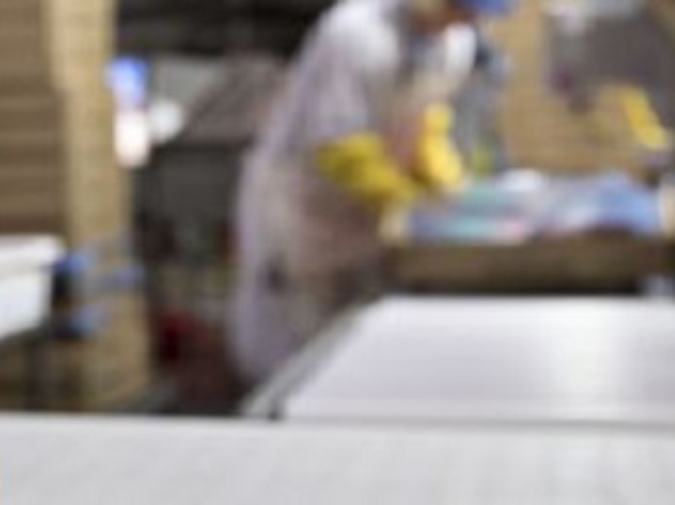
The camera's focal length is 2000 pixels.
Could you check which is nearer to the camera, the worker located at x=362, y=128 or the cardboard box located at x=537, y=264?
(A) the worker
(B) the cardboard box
B
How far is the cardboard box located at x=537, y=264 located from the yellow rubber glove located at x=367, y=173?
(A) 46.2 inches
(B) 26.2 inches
B
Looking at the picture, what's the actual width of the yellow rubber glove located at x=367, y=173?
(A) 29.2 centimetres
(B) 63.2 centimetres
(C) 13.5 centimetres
C
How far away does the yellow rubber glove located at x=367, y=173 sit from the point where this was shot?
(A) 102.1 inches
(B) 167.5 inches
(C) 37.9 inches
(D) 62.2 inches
B
